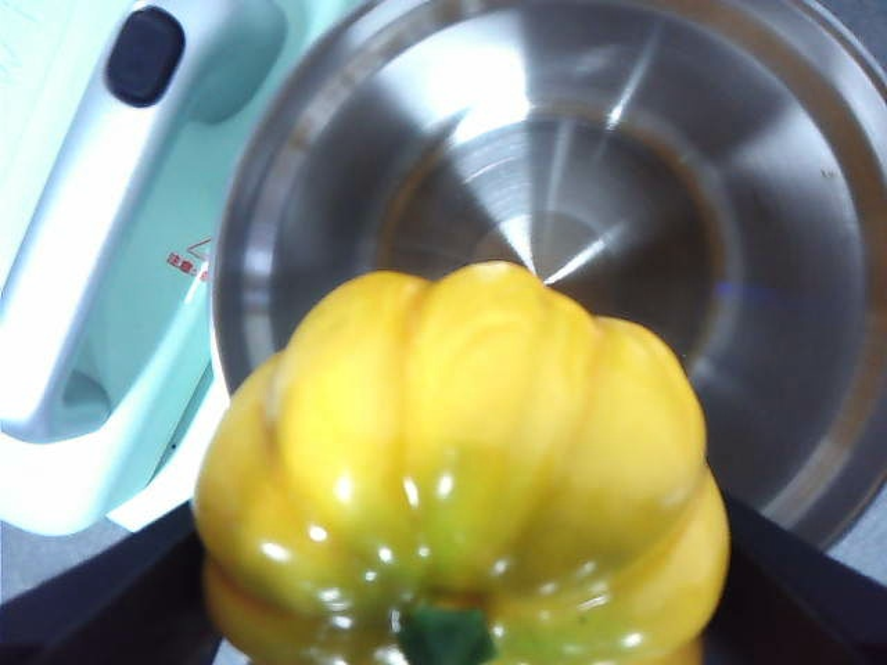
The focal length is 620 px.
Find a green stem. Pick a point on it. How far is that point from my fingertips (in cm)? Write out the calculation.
Where the fingertips would meet: pixel (459, 480), depth ≈ 12.3 cm
Green stem: pixel (444, 636), depth ≈ 6.6 cm
Ahead = object depth - fingertip depth = 6.6 - 12.3 = -5.7 cm
Right of the fingertips ≈ -0.2 cm
Down from the fingertips ≈ 0.2 cm
Distance = √(ahead² + right² + down²) = √((-5.7)² + (-0.2)² + 0.2²) = 5.7 cm
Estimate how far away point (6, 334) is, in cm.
16.3
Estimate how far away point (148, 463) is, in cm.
22.9
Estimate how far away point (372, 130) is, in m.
0.151
